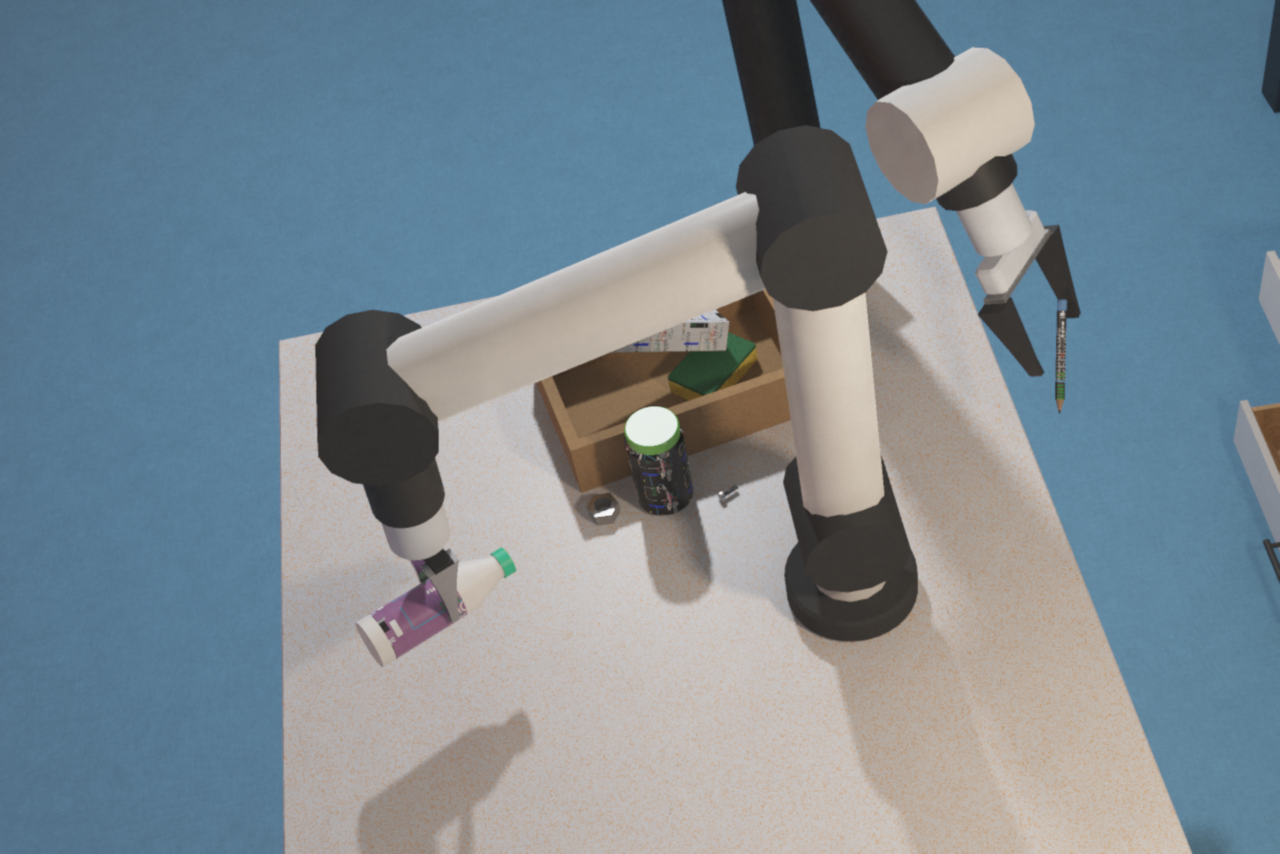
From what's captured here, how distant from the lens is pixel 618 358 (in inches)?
85.71

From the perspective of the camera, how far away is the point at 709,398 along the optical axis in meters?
2.01

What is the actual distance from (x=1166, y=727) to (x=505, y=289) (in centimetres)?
155.0

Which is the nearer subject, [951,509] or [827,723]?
[827,723]

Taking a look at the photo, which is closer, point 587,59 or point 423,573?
point 423,573

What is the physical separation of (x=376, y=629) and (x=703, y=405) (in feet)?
1.53

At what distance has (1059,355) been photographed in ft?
5.94

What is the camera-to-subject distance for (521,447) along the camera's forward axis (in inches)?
82.93

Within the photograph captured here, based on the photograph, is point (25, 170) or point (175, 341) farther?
point (25, 170)

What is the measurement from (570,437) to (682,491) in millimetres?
141

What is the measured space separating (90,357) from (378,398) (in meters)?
2.26

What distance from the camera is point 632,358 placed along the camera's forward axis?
7.132 feet

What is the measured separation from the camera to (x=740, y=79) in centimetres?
202.5

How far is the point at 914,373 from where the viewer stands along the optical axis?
2.10 m

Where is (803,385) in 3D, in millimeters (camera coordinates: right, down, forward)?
(149, -38, 1615)

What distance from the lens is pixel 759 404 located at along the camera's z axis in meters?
2.04

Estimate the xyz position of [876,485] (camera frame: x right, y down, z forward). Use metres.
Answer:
(0.231, 0.057, 1.737)
